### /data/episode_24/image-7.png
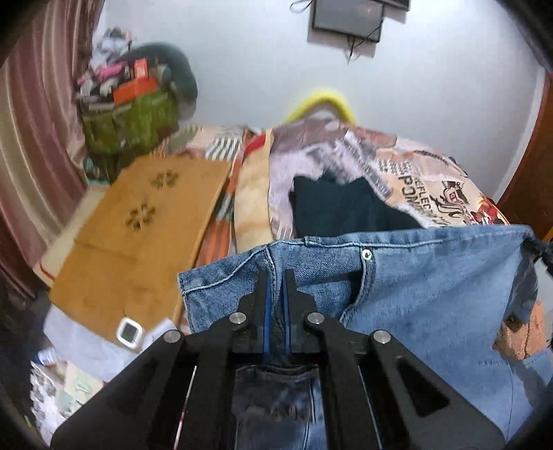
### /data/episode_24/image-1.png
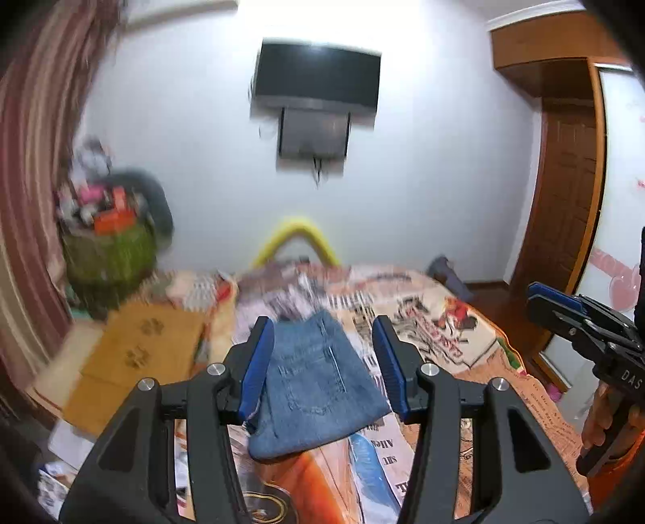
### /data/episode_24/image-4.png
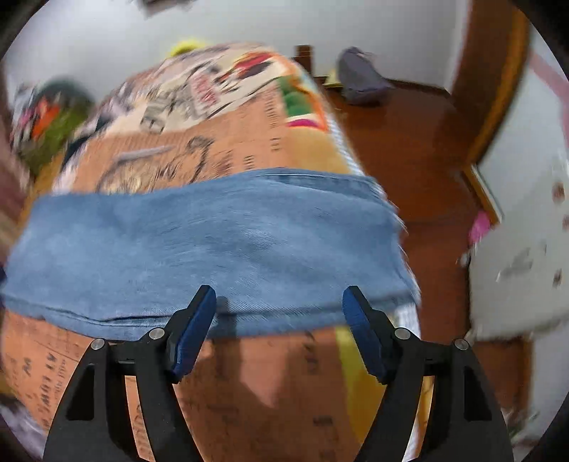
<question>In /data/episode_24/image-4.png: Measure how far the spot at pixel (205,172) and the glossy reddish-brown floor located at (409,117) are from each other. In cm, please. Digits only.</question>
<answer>155.1</answer>
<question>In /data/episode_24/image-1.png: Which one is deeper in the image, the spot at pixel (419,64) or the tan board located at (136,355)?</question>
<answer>spot at pixel (419,64)</answer>
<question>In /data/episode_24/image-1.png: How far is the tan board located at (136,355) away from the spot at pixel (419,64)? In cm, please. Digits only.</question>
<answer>211.3</answer>
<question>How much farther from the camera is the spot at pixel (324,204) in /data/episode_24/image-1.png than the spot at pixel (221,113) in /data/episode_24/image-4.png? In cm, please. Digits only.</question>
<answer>119.3</answer>
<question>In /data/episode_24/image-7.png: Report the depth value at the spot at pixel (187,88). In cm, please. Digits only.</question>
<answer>105.0</answer>
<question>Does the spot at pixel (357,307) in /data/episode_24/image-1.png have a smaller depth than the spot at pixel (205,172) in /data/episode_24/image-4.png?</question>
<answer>Nope</answer>
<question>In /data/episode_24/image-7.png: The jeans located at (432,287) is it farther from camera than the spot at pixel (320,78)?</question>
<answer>Nope</answer>
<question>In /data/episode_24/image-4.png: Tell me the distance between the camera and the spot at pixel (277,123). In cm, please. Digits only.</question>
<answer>29.9</answer>
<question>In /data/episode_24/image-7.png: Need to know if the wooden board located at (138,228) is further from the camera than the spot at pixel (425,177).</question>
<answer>Nope</answer>
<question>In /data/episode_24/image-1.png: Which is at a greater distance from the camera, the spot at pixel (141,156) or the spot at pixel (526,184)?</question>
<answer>spot at pixel (526,184)</answer>
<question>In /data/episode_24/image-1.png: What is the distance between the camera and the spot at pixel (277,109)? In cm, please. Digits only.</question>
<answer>125.9</answer>
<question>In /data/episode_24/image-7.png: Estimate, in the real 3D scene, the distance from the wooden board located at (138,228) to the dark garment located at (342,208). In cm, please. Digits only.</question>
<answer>41.5</answer>
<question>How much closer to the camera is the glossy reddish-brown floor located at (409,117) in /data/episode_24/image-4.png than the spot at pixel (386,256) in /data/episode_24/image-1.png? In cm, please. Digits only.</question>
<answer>61.4</answer>
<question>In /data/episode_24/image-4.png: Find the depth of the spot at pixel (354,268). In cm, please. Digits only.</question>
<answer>15.6</answer>
